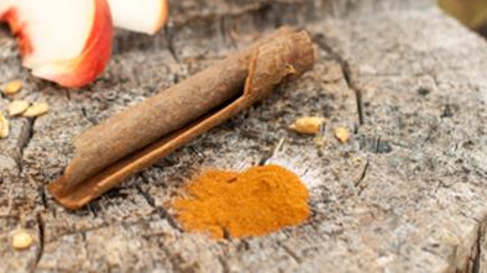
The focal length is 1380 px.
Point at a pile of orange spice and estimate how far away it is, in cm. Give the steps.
Position in the image: (242, 201)
Opposite edges: (173, 208), (308, 197)
Size in pixels = √((308 - 173)² + (208 - 197)²) = 135 px
True size ≈ 3.7 cm
Distance from the camera = focal length × true size / size in pixels = 1380 × 3.7 / 135 = 37.8 cm
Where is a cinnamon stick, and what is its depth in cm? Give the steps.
Position in the image: (179, 116)
Opposite edges: (51, 190), (308, 37)
Size in pixels = √((308 - 51)² + (190 - 37)²) = 299 px
True size ≈ 8.8 cm
Distance from the camera = focal length × true size / size in pixels = 1380 × 8.8 / 299 = 40.6 cm
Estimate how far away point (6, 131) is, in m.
0.412
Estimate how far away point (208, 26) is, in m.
0.471
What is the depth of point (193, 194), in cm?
38.3
